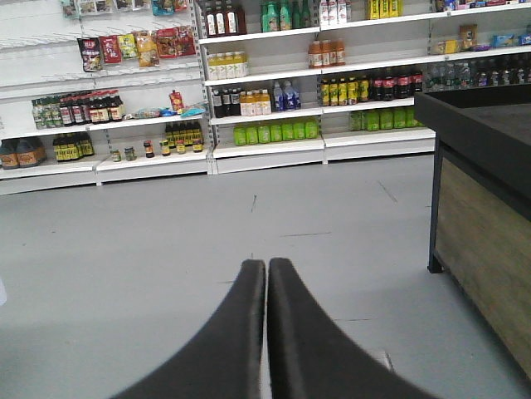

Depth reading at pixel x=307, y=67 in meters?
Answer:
3.35
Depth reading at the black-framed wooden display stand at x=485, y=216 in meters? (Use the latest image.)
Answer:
1.23
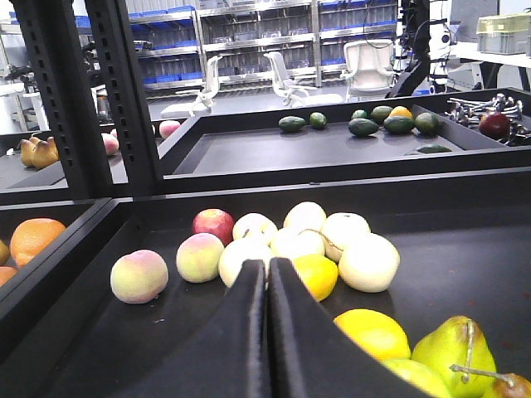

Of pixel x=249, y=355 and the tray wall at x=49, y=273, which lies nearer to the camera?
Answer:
pixel x=249, y=355
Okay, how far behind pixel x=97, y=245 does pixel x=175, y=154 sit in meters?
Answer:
0.48
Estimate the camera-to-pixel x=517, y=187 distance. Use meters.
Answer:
0.77
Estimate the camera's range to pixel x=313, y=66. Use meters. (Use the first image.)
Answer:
3.20
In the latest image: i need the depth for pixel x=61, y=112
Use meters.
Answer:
0.81
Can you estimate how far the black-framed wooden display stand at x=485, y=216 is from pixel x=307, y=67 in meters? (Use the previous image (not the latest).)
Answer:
2.39
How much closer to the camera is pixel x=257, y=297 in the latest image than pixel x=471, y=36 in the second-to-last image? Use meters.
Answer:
3.06
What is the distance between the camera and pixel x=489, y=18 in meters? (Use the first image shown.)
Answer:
3.20
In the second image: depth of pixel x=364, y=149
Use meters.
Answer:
1.21
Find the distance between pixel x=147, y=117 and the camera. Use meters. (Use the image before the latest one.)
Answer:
3.27
